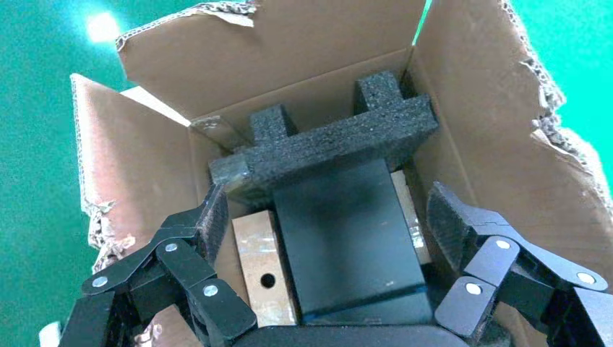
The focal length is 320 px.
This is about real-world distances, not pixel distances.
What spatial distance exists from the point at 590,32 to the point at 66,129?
26.15 inches

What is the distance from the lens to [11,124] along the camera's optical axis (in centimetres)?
43.1

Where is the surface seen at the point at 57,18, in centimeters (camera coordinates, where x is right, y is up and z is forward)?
(-35.1, 22.3, 43.8)

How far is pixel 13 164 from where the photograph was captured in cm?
42.6

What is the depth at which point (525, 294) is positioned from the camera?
10.1cm

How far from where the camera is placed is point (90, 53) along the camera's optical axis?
428 millimetres

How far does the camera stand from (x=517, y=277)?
10.1cm

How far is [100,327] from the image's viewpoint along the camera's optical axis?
7.7 centimetres

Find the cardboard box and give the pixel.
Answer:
[261, 275]

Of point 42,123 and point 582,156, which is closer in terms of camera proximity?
point 582,156

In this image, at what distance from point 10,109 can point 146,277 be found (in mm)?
506

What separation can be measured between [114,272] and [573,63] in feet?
1.565

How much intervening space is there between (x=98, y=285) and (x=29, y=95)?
1.618 feet

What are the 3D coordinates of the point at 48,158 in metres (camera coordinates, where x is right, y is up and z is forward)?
(-0.353, 0.026, 0.425)

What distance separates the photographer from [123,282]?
93mm

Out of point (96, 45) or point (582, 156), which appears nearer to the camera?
point (582, 156)

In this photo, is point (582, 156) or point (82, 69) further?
point (82, 69)

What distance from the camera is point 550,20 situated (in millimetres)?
364
